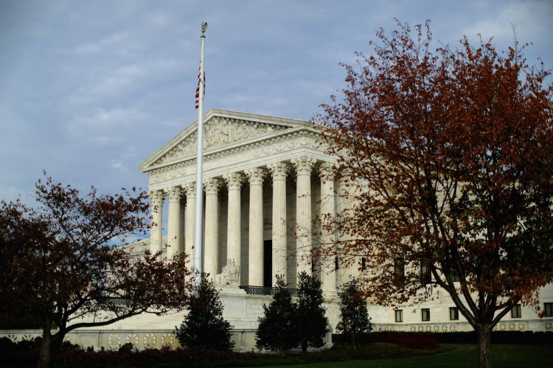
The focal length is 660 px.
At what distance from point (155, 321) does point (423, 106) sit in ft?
104

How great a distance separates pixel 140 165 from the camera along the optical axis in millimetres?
69750

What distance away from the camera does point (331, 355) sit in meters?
33.3

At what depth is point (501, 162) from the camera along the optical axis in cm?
1853

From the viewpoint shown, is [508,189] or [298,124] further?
[298,124]

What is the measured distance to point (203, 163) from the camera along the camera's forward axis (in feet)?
209

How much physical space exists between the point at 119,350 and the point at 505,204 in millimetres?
19286

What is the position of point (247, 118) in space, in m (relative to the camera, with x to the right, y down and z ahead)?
(-2.61, -5.85, 59.09)

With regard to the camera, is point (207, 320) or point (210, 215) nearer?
point (207, 320)

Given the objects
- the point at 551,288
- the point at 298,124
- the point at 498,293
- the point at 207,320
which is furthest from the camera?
the point at 298,124

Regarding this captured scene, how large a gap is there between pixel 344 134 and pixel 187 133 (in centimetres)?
4562

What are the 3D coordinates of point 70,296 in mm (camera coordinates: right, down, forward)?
(-7702, 4226, 24766)

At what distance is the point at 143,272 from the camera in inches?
1016

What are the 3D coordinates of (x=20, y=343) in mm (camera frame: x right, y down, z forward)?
(-12788, 7962, 33062)

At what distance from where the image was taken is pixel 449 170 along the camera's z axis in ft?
64.0

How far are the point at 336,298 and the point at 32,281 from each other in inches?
1329

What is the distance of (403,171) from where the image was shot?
19.9 m

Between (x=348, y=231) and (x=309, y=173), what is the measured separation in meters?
35.0

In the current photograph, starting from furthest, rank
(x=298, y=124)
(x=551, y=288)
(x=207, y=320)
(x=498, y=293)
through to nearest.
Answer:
1. (x=298, y=124)
2. (x=551, y=288)
3. (x=207, y=320)
4. (x=498, y=293)

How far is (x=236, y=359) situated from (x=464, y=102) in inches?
689

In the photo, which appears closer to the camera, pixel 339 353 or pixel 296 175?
pixel 339 353

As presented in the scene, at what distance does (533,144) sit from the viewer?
1867 cm

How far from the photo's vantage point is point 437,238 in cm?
1920
